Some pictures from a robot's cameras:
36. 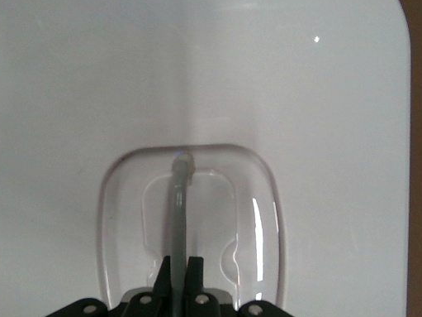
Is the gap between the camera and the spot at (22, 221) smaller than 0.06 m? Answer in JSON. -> {"answer": false}
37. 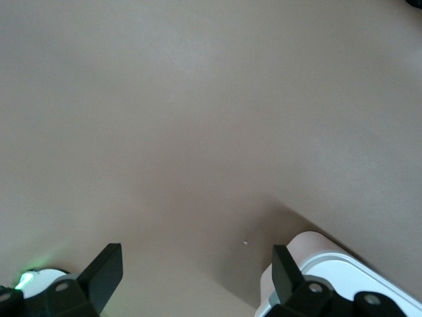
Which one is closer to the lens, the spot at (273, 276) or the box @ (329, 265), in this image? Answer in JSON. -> {"answer": "spot at (273, 276)"}
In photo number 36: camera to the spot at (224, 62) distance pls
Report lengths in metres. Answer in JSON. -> {"answer_m": 0.157}
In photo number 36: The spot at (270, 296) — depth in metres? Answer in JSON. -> {"answer_m": 0.168}
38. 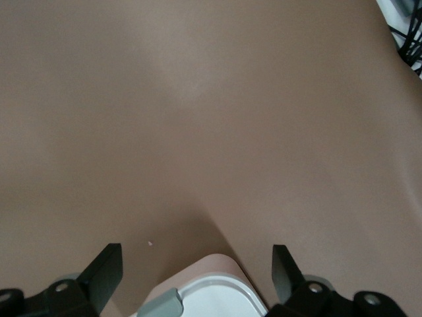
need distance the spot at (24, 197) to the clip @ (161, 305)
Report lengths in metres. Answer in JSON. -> {"answer_m": 0.362}
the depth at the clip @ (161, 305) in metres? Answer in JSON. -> {"answer_m": 0.335}
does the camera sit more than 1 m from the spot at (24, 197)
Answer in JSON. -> {"answer": false}
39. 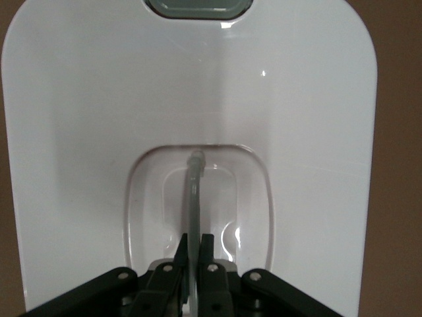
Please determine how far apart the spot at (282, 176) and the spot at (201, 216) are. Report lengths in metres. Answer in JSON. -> {"answer_m": 0.058}
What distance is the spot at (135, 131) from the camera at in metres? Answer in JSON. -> {"answer_m": 0.159}
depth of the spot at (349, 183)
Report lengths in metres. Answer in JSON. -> {"answer_m": 0.164}
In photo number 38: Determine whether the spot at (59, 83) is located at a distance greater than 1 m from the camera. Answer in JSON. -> {"answer": false}
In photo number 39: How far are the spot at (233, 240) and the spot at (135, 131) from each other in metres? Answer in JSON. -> {"answer_m": 0.095}
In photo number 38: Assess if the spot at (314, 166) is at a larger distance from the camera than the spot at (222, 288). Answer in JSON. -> {"answer": true}
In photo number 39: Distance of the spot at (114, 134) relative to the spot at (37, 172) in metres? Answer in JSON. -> {"answer_m": 0.054}
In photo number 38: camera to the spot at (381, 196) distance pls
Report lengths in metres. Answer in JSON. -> {"answer_m": 0.479}
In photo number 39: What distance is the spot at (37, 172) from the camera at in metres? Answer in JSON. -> {"answer_m": 0.160}
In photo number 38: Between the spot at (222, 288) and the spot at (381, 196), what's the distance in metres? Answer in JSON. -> {"answer_m": 0.354}
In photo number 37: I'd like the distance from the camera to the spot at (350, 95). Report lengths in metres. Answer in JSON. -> {"answer_m": 0.522}
